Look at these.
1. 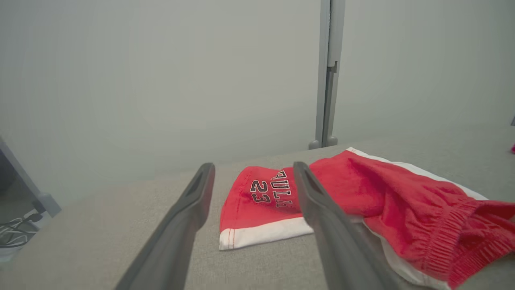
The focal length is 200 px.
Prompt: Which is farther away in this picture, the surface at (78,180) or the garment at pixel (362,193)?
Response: The surface at (78,180)

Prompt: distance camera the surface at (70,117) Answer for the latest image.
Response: 20.4 in

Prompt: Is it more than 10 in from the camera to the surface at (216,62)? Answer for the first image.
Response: Yes

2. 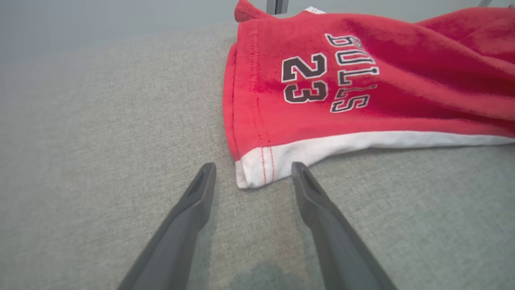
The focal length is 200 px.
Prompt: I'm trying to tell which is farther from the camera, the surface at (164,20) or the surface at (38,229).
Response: The surface at (164,20)

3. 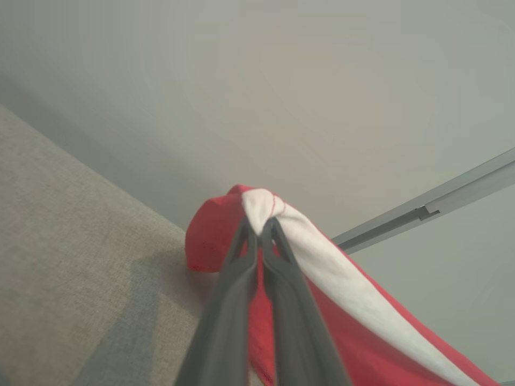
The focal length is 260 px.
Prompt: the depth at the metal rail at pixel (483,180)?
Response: 15.3 in

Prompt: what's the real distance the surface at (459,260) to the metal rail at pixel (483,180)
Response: 7.2 in

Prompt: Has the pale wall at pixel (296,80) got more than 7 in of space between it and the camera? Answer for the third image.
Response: Yes

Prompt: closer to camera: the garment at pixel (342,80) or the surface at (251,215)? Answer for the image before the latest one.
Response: The surface at (251,215)

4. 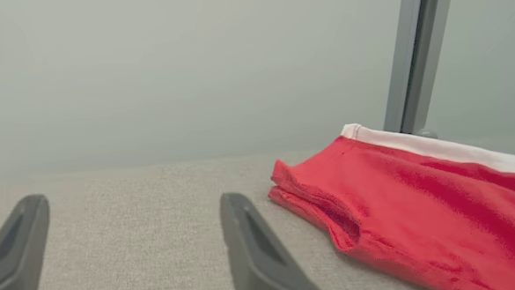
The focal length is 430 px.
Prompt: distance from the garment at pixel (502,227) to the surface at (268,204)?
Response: 5.6 in

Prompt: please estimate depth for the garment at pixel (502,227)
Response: 11.5 in

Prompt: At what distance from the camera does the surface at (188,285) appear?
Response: 10.4 in

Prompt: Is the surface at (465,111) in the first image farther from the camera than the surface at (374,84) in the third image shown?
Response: Yes

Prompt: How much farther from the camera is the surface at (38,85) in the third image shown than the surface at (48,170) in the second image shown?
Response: 9.6 in

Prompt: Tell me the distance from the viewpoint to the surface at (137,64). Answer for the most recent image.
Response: 24.9 in

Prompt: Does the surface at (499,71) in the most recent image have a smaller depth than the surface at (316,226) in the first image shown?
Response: No

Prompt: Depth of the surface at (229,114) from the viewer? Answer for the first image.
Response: 24.2 in

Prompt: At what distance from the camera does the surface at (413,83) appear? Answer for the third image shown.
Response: 12.0 in

